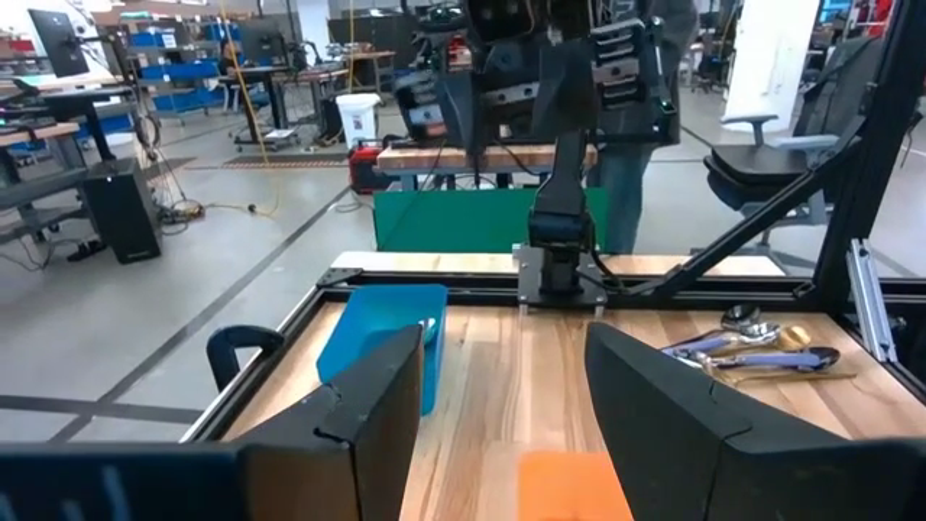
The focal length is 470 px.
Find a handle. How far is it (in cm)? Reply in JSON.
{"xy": [236, 337], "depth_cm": 59.3}
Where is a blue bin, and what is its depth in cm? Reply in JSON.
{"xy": [387, 308], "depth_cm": 65.3}
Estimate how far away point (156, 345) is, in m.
2.259
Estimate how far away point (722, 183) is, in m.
2.235
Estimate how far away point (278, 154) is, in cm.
548.2
